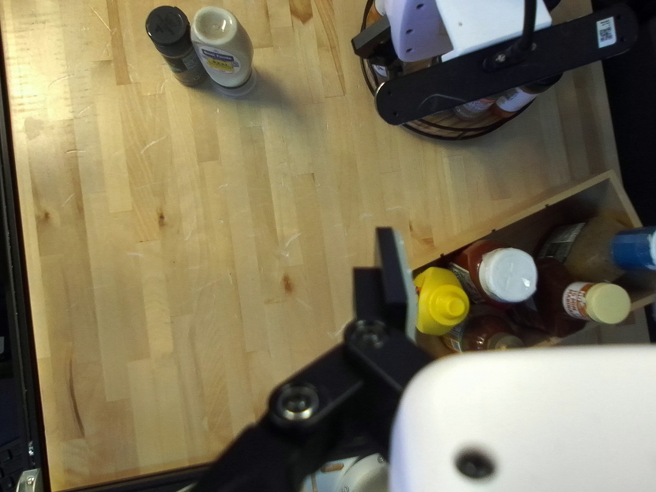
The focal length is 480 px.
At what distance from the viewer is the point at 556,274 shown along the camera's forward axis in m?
0.48

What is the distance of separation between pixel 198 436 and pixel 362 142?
0.41 m

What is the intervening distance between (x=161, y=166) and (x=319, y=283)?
24.4 centimetres

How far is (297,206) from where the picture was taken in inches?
23.72

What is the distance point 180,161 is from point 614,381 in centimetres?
57.9

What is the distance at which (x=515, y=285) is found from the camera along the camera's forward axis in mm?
451

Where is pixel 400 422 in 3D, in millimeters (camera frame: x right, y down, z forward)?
(13, 32, 86)

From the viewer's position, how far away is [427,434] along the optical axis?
7.8 cm

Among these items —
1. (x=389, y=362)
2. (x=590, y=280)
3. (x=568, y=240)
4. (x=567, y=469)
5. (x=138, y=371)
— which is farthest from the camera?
(x=138, y=371)

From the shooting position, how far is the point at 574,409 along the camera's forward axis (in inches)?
3.02

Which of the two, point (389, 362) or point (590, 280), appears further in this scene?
point (590, 280)

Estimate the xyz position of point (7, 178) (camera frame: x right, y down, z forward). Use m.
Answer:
(-0.383, -0.081, 0.580)

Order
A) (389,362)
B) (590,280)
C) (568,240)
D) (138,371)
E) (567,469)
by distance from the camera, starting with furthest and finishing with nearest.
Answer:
(138,371), (568,240), (590,280), (389,362), (567,469)

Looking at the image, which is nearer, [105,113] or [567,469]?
[567,469]

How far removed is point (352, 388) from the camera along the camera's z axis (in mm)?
109

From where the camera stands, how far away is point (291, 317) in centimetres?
59.6

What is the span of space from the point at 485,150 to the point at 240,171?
31.8 cm

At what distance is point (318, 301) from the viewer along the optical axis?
1.965ft

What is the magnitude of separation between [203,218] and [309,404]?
1.702 feet

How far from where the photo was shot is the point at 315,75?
2.005 ft

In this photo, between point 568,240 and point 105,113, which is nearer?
point 568,240

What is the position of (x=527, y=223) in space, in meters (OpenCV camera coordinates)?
(0.248, -0.027, 0.586)

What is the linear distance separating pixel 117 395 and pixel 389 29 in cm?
50.4
